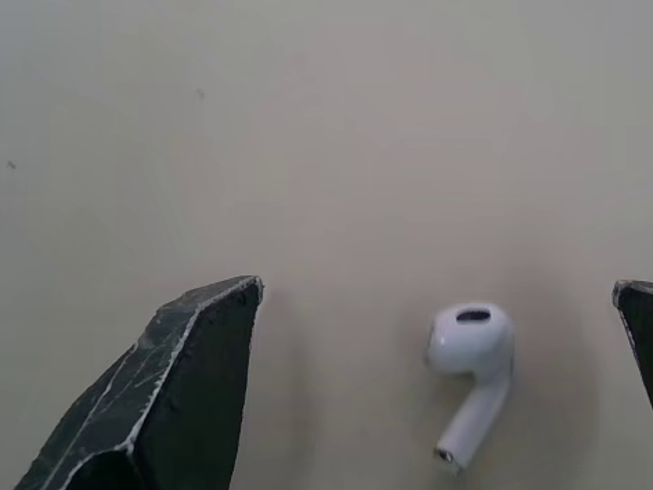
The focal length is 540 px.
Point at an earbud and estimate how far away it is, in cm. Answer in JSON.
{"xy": [469, 341], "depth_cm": 10.4}
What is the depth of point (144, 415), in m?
0.060
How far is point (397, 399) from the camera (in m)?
0.102
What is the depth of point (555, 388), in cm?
10.2
